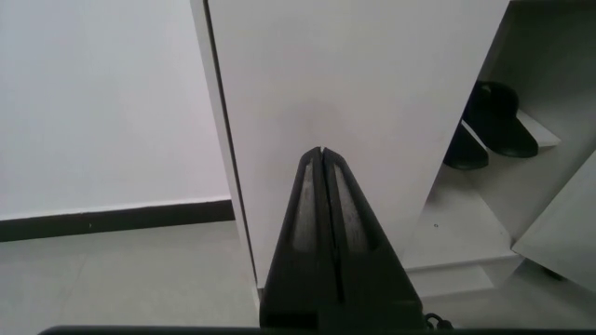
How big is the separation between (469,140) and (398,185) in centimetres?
14.8

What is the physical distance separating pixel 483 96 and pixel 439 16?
33.4 cm

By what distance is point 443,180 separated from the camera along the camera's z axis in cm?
68.7

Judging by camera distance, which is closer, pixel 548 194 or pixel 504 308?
pixel 548 194

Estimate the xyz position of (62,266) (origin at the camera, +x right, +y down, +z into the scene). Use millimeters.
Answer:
(-536, 217, 686)

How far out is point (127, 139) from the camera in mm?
593

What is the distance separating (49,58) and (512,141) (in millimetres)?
722

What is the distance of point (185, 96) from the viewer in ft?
1.800

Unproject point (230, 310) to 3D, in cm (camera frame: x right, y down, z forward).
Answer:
(-13.6, 28.3, 61.7)

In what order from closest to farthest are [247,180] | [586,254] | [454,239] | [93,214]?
1. [247,180]
2. [586,254]
3. [454,239]
4. [93,214]

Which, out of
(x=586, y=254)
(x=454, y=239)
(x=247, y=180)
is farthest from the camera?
(x=454, y=239)

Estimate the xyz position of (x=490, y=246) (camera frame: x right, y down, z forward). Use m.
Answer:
(0.361, 0.139, 0.563)

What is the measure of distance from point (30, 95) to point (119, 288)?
41.3 cm

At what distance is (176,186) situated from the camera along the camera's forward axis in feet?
2.254

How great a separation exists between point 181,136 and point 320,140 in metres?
0.394

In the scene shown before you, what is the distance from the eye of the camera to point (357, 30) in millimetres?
239

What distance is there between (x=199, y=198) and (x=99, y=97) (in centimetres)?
29.7

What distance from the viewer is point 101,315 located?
610mm

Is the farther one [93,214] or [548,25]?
[93,214]

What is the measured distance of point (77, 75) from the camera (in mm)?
503

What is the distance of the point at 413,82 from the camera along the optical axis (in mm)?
279

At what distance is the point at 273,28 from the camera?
0.744 ft

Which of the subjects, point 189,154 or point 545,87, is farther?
point 189,154
